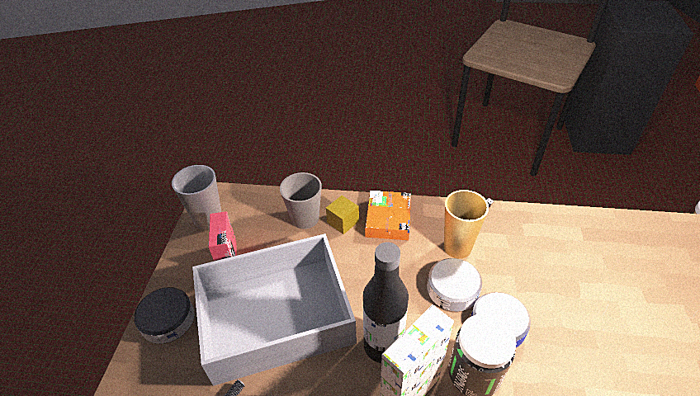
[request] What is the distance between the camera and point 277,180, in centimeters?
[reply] 215.0cm.
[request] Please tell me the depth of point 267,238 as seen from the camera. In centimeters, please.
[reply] 88.0cm.
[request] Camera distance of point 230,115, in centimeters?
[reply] 249.4cm.
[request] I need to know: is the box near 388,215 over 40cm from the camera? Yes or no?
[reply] Yes.
